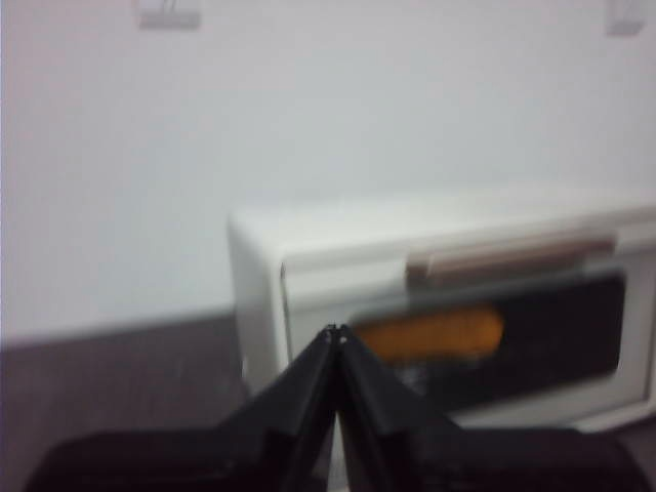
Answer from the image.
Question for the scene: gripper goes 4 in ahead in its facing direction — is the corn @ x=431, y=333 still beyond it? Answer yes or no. yes
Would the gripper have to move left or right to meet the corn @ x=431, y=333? right
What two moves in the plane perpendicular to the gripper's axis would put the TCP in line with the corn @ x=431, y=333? right: 2.3 in / down: 3.3 in
